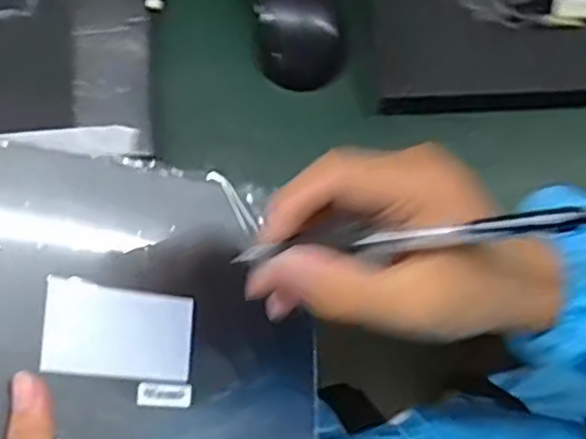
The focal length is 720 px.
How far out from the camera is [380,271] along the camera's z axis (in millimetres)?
307

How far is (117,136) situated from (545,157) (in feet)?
1.022

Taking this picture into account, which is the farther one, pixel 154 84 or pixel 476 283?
pixel 154 84

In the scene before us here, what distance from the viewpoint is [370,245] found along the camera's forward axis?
11.97 inches

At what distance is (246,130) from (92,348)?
0.184 metres

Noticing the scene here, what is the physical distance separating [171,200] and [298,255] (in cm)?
11.7

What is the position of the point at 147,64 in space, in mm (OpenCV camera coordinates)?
(-97, -104, 474)

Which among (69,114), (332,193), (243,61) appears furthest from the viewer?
(243,61)

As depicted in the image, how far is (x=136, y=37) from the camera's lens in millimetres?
474

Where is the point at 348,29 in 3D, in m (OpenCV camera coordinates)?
(0.038, -0.133, 0.516)

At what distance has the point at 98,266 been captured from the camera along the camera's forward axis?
358 mm

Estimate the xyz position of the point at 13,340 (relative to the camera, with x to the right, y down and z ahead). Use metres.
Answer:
(-0.131, 0.057, 0.325)

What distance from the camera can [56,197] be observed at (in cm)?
35.6

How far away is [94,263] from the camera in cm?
35.7

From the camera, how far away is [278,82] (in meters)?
0.504

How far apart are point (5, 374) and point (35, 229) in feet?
0.235

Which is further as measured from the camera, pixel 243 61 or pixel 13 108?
pixel 243 61

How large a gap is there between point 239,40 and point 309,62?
53 millimetres

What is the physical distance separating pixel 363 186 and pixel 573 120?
29.4 cm

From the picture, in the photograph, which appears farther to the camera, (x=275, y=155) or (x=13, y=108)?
(x=275, y=155)

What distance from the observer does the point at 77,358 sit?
470 mm

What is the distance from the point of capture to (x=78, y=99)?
0.453 meters

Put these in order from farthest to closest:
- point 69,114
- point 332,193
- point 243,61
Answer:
point 243,61, point 69,114, point 332,193
